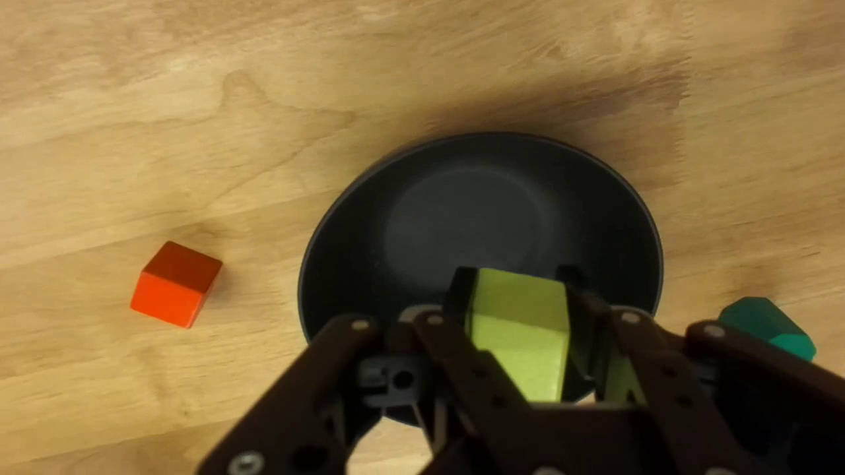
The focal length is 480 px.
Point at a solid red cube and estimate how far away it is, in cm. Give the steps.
Pixel: (180, 271)
Endpoints: (161, 319), (189, 249)
Size in pixels = √((189 − 161)² + (319 − 249)²) = 75 px
Actual size ≈ 4.2 cm
Depth = focal length × actual size ÷ size in pixels = 480 × 4.2 ÷ 75 = 26.9 cm
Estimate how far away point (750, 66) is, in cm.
24.5
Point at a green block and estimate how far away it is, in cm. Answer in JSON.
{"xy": [752, 314], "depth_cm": 30.5}
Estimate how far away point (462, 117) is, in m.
0.25
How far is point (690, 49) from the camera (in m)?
0.24
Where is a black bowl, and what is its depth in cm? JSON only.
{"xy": [500, 200], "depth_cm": 27.1}
